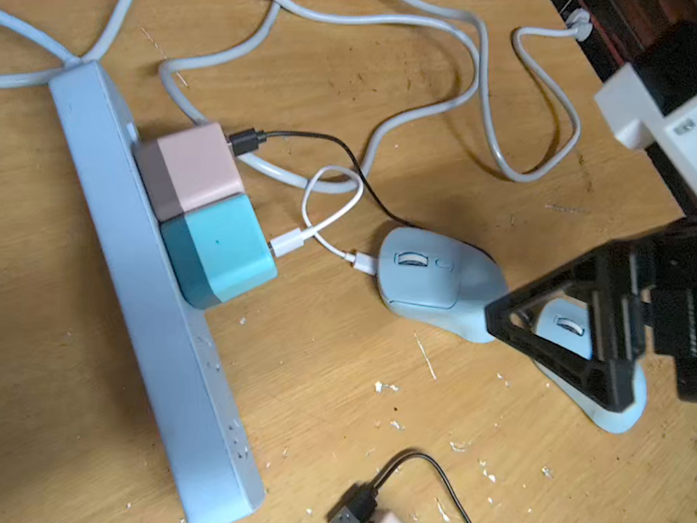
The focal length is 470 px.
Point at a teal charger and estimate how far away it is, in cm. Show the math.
Pixel: (212, 240)
Endpoints: (173, 269), (263, 235)
Size in the image = sqrt((263 - 173)^2 + (269 - 235)^2) = 96 px
True size: about 4.5 cm
Distance from the camera = focal length * true size / size in the image = 470 * 4.5 / 96 = 22.0 cm
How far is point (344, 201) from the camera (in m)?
0.337
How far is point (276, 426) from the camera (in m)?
0.264
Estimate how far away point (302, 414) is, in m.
0.272
